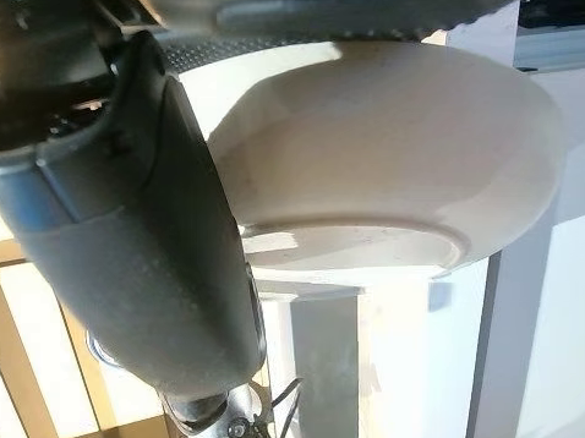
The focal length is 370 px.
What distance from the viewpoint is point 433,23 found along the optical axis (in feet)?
0.185

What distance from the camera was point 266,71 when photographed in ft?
0.275

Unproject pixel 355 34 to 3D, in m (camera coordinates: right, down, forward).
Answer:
(0.013, -0.037, 0.077)

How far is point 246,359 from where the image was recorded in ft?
0.257

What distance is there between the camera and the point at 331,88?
0.266ft

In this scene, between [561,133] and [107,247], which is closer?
[107,247]

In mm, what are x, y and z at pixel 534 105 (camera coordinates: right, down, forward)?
(51, -24, 84)

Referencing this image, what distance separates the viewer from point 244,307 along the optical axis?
0.073 metres

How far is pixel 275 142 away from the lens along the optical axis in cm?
8.0

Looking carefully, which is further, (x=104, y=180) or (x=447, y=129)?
(x=447, y=129)

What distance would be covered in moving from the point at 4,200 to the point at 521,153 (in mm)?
96

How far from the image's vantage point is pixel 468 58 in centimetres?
7.8

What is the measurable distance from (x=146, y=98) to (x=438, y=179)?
0.202 feet

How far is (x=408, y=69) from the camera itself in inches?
3.15

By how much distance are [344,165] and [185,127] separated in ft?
0.126

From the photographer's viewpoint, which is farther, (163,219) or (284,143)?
(284,143)

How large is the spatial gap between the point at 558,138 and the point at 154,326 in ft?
0.324

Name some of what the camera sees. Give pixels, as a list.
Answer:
- plate (404, 169)
